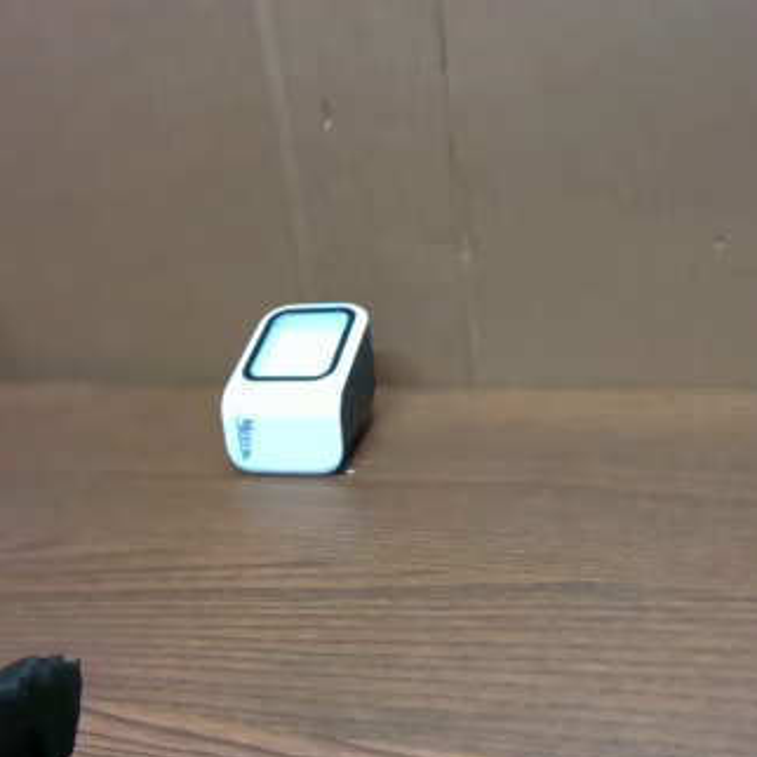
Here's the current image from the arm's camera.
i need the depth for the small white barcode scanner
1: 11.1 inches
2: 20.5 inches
2: 20.5 inches

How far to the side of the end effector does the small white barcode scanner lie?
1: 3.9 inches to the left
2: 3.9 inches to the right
1: 3.9 inches to the left

